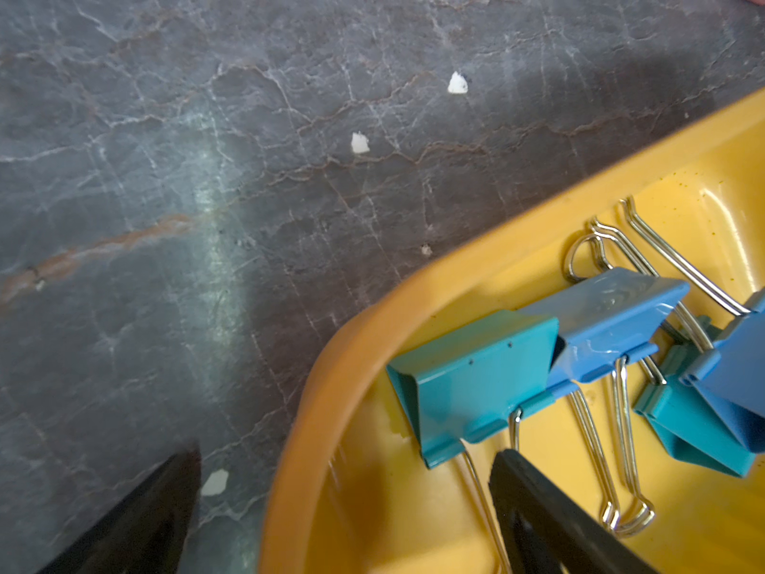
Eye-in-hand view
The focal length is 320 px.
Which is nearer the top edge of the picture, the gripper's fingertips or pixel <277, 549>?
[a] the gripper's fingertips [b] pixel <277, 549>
a
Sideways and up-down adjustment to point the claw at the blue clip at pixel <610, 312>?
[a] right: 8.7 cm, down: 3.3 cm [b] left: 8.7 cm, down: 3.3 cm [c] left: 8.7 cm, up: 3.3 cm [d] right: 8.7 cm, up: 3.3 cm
d
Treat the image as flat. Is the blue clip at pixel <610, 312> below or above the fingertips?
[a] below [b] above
b
